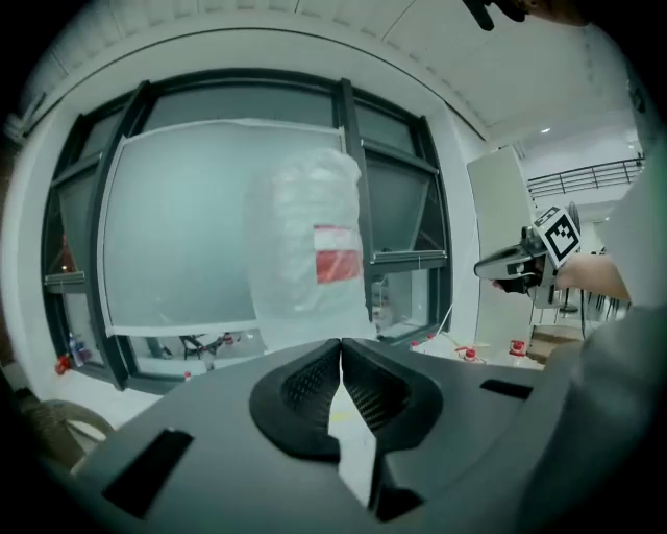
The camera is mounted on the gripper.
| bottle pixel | 307,251 |
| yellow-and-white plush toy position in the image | yellow-and-white plush toy not visible |
